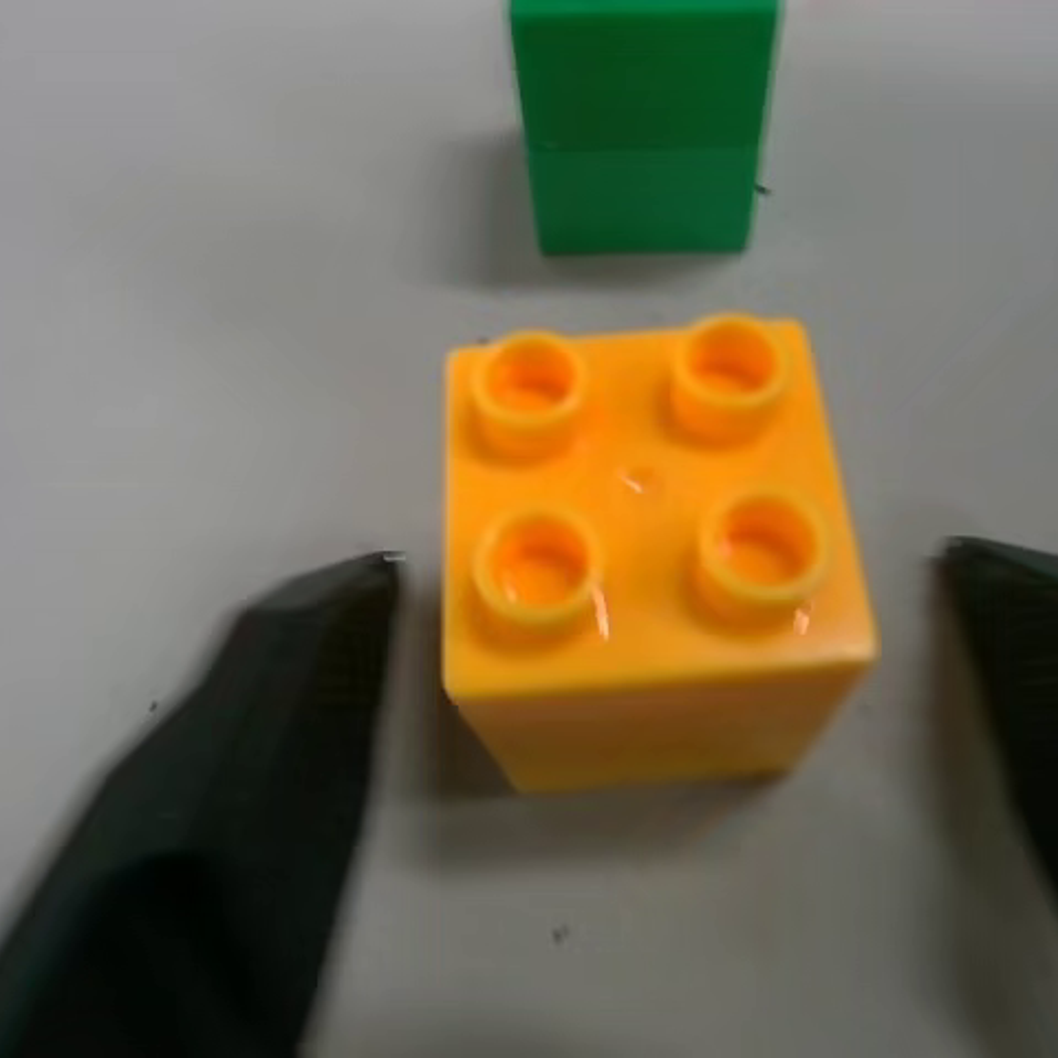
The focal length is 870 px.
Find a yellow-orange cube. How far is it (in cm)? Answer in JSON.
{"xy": [649, 549], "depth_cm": 7.5}
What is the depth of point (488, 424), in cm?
7.8
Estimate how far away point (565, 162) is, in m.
0.113
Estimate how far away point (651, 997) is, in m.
0.085
